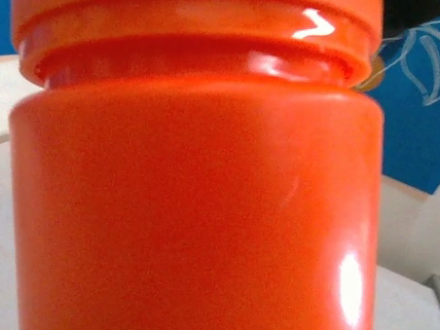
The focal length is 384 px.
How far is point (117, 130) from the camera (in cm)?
4.7
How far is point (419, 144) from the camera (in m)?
0.593
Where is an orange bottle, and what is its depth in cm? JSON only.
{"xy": [195, 258], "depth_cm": 4.8}
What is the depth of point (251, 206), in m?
0.047
